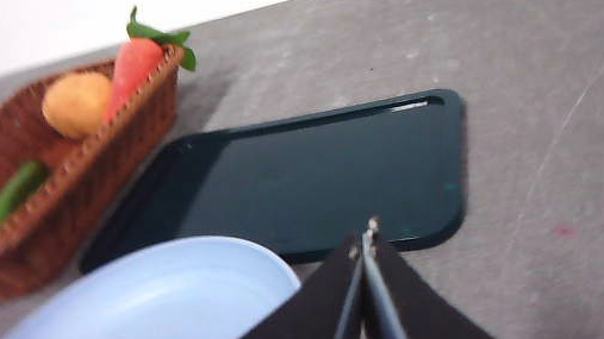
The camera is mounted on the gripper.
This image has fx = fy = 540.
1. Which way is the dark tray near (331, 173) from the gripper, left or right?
left
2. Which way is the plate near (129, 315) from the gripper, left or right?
left
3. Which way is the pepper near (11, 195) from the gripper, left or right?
left
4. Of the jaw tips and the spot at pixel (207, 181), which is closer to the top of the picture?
the spot at pixel (207, 181)
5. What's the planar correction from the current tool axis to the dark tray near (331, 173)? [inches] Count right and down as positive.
[-0.9, 3.4]
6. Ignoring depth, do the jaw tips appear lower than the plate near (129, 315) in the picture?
no
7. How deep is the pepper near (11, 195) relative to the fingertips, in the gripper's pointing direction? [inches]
10.2
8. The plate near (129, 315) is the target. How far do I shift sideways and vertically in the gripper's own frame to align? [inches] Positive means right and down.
[-5.5, 5.6]
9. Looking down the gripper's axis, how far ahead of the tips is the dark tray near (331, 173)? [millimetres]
232
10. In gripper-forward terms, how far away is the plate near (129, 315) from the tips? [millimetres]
150
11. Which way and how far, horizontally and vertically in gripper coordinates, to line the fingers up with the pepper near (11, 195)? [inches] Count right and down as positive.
[-10.7, 4.6]
